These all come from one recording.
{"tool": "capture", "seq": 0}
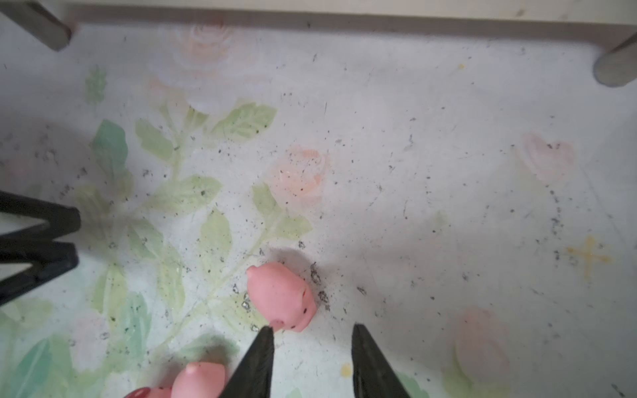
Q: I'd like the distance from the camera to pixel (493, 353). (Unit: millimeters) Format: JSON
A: {"answer_mm": 142}
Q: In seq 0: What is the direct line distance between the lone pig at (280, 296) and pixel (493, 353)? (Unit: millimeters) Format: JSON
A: {"answer_mm": 141}
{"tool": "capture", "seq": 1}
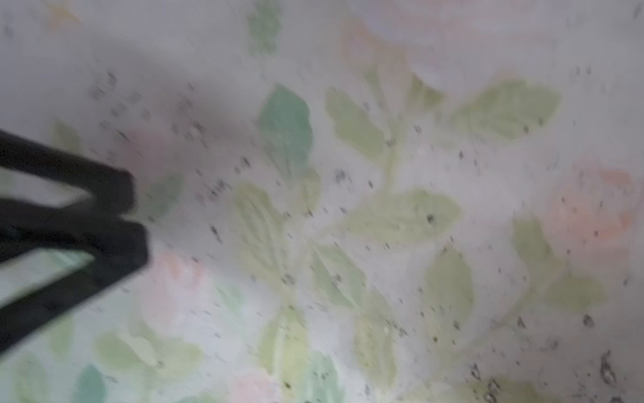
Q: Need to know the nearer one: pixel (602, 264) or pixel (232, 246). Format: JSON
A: {"answer": "pixel (602, 264)"}
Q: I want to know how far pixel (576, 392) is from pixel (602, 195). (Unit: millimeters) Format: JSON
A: {"answer_mm": 87}
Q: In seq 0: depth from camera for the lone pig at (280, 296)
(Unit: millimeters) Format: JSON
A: {"answer_mm": 135}
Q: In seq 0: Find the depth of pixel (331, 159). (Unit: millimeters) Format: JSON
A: {"answer_mm": 170}
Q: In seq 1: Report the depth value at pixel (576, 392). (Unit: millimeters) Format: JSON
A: {"answer_mm": 151}
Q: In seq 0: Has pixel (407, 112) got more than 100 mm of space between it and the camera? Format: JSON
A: {"answer": true}
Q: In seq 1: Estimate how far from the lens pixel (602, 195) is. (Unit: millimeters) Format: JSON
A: {"answer_mm": 169}
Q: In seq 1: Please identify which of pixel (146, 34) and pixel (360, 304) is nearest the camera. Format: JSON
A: {"answer": "pixel (360, 304)"}
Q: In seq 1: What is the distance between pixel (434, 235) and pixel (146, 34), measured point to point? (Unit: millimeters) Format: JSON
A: {"answer_mm": 209}
